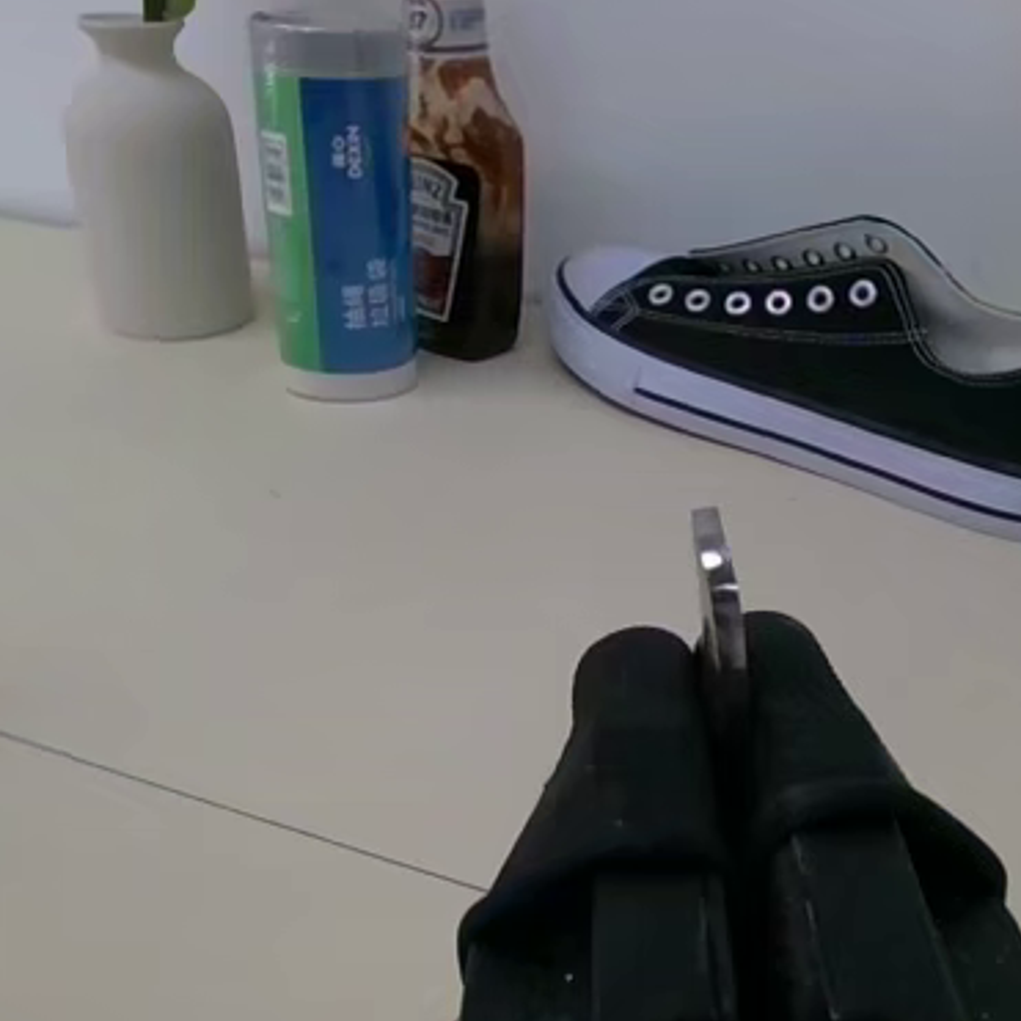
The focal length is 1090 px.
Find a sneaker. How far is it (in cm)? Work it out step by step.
Position in the image: (829, 353)
Opposite edges: (808, 469), (891, 224)
Apparent span = √((891 - 808)² + (469 - 224)²) = 259 px
Real span ≈ 10.1 cm
Distance = focal length × real span / apparent span = 1090 × 10.1 / 259 = 42.5 cm
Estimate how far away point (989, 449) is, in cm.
39.2
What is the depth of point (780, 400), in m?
0.429
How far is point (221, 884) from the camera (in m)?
0.242
